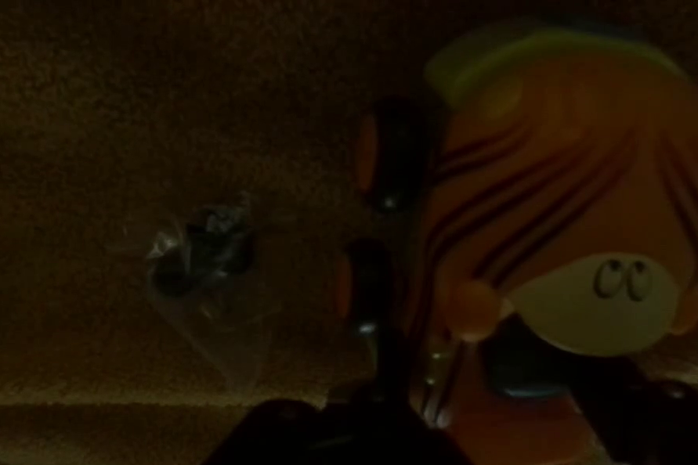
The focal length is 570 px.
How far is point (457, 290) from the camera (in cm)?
12.9
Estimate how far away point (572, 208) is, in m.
0.123
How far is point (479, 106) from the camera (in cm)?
12.6
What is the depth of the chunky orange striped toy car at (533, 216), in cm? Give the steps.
Physical span ≈ 8.7 cm
Edge pixels: (414, 349), (673, 62)
Span in pixels = √((673 - 414)² + (349 - 62)²) = 387 px
Distance = focal length · physical span / span in pixels = 570 · 8.7 / 387 = 12.8 cm
